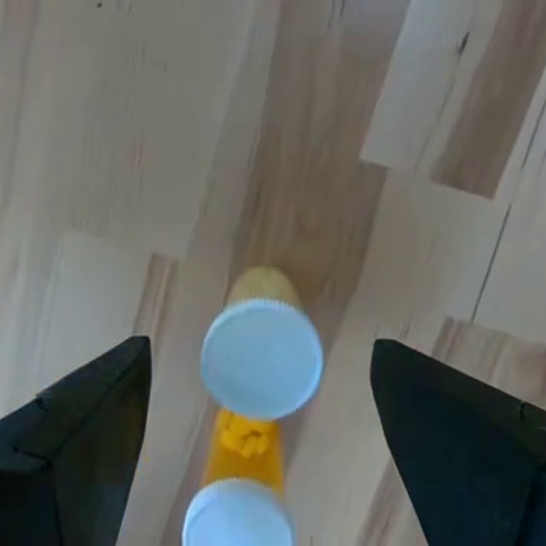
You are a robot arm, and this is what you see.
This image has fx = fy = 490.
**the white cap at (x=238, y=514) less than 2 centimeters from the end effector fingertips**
No

